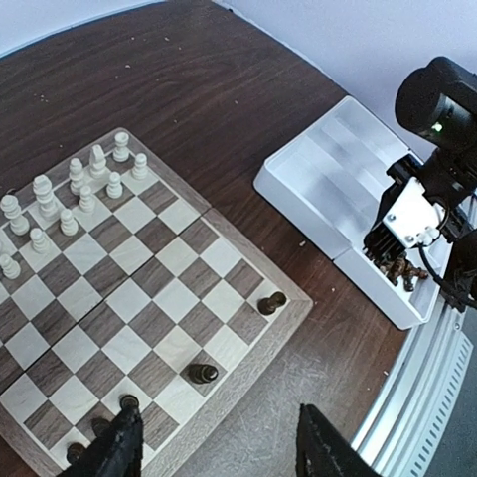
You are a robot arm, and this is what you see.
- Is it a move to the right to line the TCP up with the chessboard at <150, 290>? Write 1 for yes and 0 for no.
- 0
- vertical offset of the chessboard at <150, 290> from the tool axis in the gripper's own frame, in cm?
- 6.4 cm down
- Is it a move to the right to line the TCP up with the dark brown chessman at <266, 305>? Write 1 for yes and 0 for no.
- 1
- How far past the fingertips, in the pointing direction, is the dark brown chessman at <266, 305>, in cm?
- about 18.6 cm
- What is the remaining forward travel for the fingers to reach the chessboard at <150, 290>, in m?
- about 0.181 m
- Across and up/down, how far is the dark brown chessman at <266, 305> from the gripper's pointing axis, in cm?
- 4.1 cm right / 8.2 cm down
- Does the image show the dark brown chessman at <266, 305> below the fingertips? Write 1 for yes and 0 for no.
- 0
